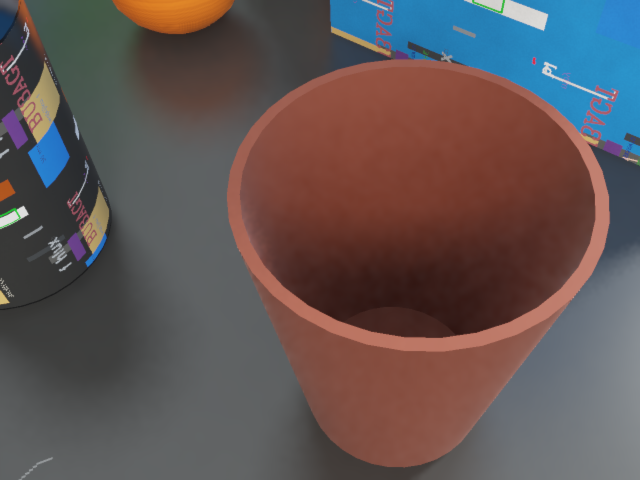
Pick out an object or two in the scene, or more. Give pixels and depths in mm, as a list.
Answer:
- cup [413, 244]: 240 mm

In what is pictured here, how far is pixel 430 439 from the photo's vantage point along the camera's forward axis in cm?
20.6

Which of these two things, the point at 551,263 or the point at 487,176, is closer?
the point at 551,263

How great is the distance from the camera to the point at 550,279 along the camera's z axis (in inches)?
7.25

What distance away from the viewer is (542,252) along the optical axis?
0.194 metres

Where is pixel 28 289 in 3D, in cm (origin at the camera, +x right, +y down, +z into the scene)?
(-10.7, 1.8, 26.5)

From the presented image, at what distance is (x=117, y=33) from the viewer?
0.372 meters

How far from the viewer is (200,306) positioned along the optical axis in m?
0.273

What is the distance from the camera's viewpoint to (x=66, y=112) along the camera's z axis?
9.80 inches

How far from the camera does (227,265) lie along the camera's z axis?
284 millimetres

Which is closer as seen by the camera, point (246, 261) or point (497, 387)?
point (246, 261)

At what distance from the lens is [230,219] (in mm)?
163

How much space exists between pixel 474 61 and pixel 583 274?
0.191 metres

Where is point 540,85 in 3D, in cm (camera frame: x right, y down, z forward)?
(9.4, -6.6, 30.9)

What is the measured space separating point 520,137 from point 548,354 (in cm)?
9.8

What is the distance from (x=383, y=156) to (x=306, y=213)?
2.8 cm

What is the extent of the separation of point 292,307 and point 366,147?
0.248ft

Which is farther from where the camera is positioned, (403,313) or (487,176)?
(403,313)
